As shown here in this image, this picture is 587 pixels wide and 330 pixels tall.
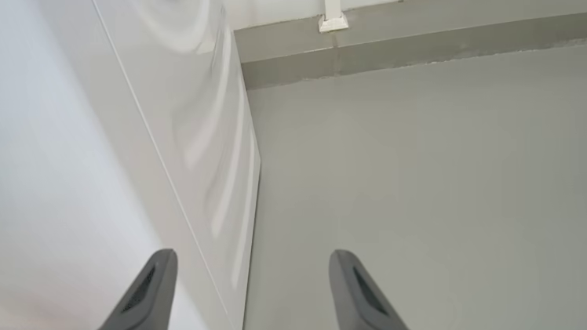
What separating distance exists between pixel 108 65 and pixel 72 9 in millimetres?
35

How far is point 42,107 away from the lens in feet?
0.595

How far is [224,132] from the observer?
45.2 centimetres

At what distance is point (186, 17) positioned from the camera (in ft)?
1.167

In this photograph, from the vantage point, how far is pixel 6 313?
12.35 inches

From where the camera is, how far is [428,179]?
0.651 meters

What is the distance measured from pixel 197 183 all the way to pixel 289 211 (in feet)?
0.983

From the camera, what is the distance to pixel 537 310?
0.457m

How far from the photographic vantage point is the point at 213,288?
35.8 centimetres

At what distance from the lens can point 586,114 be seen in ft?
2.402

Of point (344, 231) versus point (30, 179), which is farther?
point (344, 231)

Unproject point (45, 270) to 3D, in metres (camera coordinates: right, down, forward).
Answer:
(-0.194, 0.082, 0.270)

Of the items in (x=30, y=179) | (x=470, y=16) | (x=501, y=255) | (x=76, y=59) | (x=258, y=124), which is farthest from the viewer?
(x=470, y=16)

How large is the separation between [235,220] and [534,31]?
850 millimetres

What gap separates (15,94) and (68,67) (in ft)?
0.106

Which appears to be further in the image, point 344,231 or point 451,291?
point 344,231

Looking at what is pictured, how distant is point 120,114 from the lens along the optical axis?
219 mm

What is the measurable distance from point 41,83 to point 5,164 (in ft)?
0.224

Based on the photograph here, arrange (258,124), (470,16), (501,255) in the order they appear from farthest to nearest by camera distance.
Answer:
(470,16) → (258,124) → (501,255)

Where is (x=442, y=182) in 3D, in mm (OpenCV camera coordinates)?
(233, 29, 641)

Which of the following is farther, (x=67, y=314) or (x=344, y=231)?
(x=344, y=231)

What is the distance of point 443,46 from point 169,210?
872 millimetres

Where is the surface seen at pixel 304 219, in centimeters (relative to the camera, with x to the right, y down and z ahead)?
(1.7, 8.8, 60.9)
